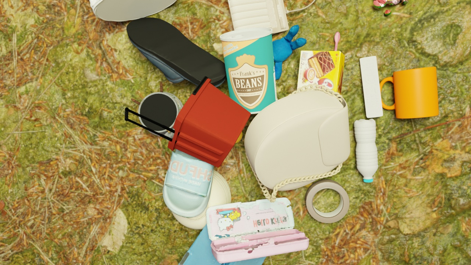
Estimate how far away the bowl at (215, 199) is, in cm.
77.7
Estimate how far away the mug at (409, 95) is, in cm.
70.0
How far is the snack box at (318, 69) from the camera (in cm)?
71.1
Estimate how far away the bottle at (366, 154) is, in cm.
73.1
